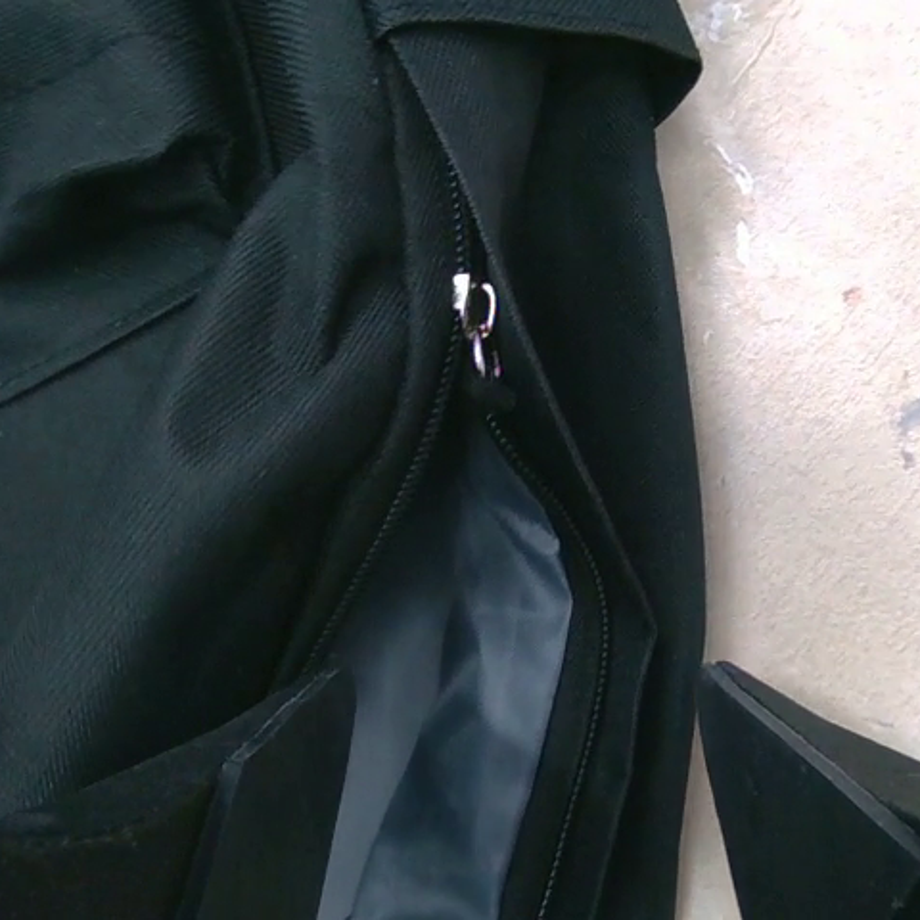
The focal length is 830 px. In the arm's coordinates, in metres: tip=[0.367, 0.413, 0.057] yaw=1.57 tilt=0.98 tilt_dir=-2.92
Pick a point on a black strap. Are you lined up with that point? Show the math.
Black strap: pixel (192, 842)
Going straight down, the gripper lands at: (548, 672)
Error right in the image ≈ -0.007 m
Error up in the image ≈ -0.013 m
Image right, in the arm's axes = (cos(yaw), sin(yaw)) = (cos(1.57), sin(1.57)) = (0.001, 1.000)
Image up, in the arm's axes = (-sin(yaw), cos(yaw)) = (-1.000, 0.001)
Move = error right · image right + error up · image up = -0.007 · (0.001, 1.000) + (-0.013) · (-1.000, 0.001) = (0.013, -0.007) m
Target = tip + move = (0.367, 0.413) + (0.013, -0.007) = (0.380, 0.406) m
Distance to move = √(0.013² + (-0.007)²) = 0.015 m
Lined up (within 0.02 m)? 0.015 < 0.02, so yes
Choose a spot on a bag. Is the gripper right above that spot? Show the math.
Bag: pixel (204, 420)
Going straight down, the gripper lands at: (548, 672)
Error right in the image ≈ -0.047 m
Error up in the image ≈ 0.043 m
Image right, in the arm's axes = (cos(yaw), sin(yaw)) = (cos(1.57), sin(1.57)) = (0.001, 1.000)
Image up, in the arm's axes = (-sin(yaw), cos(yaw)) = (-1.000, 0.001)
Move = error right · image right + error up · image up = -0.047 · (0.001, 1.000) + 0.043 · (-1.000, 0.001) = (-0.043, -0.047) m
Target = tip + move = (0.367, 0.413) + (-0.043, -0.047) = (0.324, 0.366) m
Distance to move = √((-0.043)² + (-0.047)²) = 0.064 m
Lined up (within 0.02 m)? 0.064 ≥ 0.02, so no
